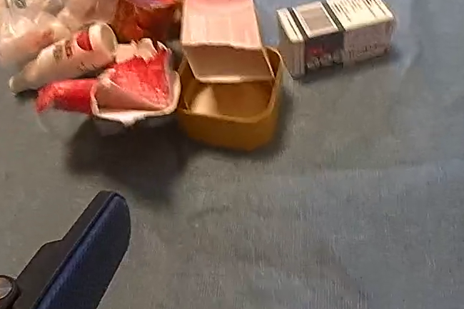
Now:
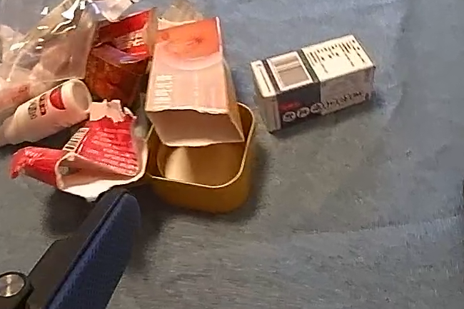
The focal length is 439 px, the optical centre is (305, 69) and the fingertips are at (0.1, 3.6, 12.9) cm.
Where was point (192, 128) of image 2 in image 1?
[224, 64]
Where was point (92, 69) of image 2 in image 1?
[120, 14]
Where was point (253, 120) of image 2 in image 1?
[280, 62]
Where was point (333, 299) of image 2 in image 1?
[358, 231]
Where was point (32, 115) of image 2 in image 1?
[57, 57]
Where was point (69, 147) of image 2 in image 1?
[103, 81]
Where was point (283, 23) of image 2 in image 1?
out of view
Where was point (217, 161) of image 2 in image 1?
[244, 101]
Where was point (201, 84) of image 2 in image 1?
[234, 25]
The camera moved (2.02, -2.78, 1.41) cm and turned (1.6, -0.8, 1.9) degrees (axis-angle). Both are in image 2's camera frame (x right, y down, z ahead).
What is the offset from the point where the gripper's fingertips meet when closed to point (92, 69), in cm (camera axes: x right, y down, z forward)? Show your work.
Match in image 1: (120, 14)
Lens distortion: too large to triangulate
Depth ≈ 28.8 cm
Right of the camera ≈ -15.2 cm
Down from the camera ≈ 0.0 cm
From the fingertips = (right, down, depth) − fingertips = (-15.2, 0.0, 28.8) − (0.1, 3.6, 12.9) = (-15.3, -3.6, 15.9) cm
Between the fingers? no
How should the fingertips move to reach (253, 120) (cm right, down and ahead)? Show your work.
Match in image 1: (280, 62)
Lens distortion: small
With the camera's turn undone = (280, 62) rotated by (-1.6, 0.8, -1.9) degrees = (286, 75)
Disparity in y = 75 − 120 = -45 px
Pixels from centre = 75 − 69 = 6 px
Depth = (focal length × move down − pixels from centre × move ahead) / disparity = (439 × (-2.78) − 6 × 1.41) / (-45) = (-1220.42 − 8.46) / (-45) = -1228.88 / (-45) = 27.3 cm
Right of the camera = (x − centre x) × depth / focal length = (253 − 305) × 27.3 / 439 = -3.2 cm
Down from the camera = (y − centre y) × depth / focal length = (120 − 69) × 27.3 / 439 = 3.2 cm
From the fingertips = (right, down, depth) − fingertips = (-3.2, 3.2, 27.3) − (0.1, 3.6, 12.9) = (-3.3, -0.4, 14.4) cm
Between the fingers? no
